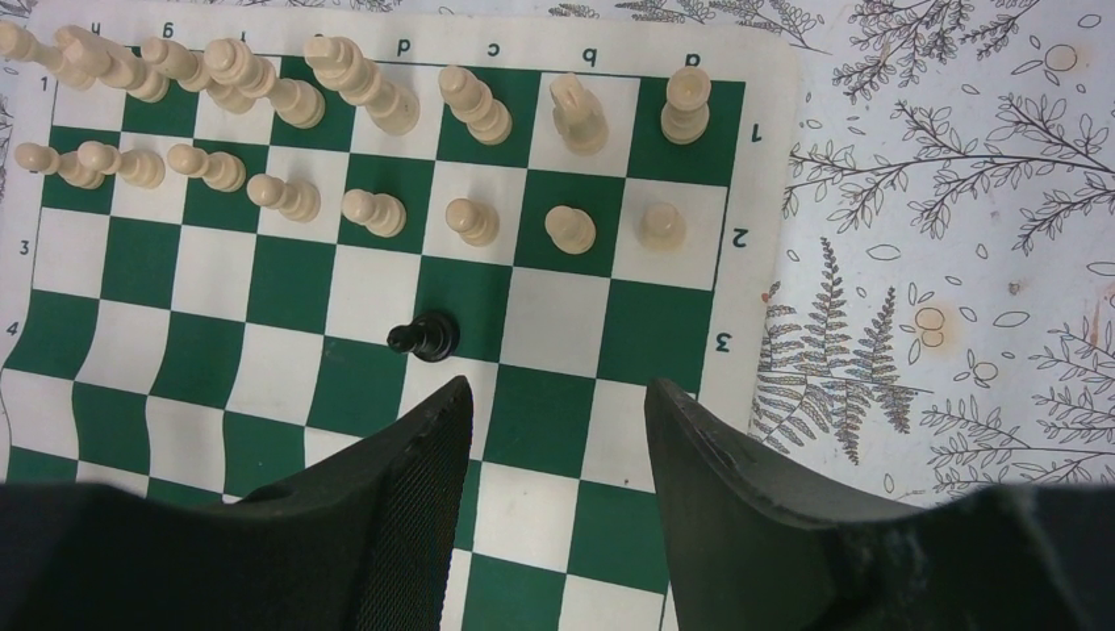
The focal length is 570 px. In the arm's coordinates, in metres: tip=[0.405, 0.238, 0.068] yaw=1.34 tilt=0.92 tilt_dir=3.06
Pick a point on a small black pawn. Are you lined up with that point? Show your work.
Small black pawn: pixel (427, 338)
Going straight down, the gripper lands at: (592, 377)
Offset right in the image ≈ -0.057 m
Offset up in the image ≈ 0.013 m
Image right, in the arm's axes = (cos(yaw), sin(yaw)) = (cos(1.34), sin(1.34)) = (0.229, 0.973)
Image up, in the arm's axes = (-sin(yaw), cos(yaw)) = (-0.973, 0.229)
Move = offset right × image right + offset up × image up = -0.057 × (0.229, 0.973) + 0.013 × (-0.973, 0.229) = (-0.026, -0.052) m
New position = tip + move = (0.405, 0.238) + (-0.026, -0.052) = (0.379, 0.186) m
Distance to move = √((-0.026)² + (-0.052)²) = 0.058 m
Lined up (within 0.02 m)? 0.058 ≥ 0.02, so no
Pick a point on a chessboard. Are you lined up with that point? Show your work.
Chessboard: pixel (199, 312)
Going straight down, the gripper lands at: (592, 377)
Offset right in the image ≈ -0.167 m
Offset up in the image ≈ 0.025 m
Image right, in the arm's axes = (cos(yaw), sin(yaw)) = (cos(1.34), sin(1.34)) = (0.229, 0.973)
Image up, in the arm's axes = (-sin(yaw), cos(yaw)) = (-0.973, 0.229)
Move = offset right × image right + offset up × image up = -0.167 × (0.229, 0.973) + 0.025 × (-0.973, 0.229) = (-0.063, -0.157) m
New position = tip + move = (0.405, 0.238) + (-0.063, -0.157) = (0.342, 0.081) m
Distance to move = √((-0.063)² + (-0.157)²) = 0.169 m
Lined up (within 0.02 m)? 0.169 ≥ 0.02, so no
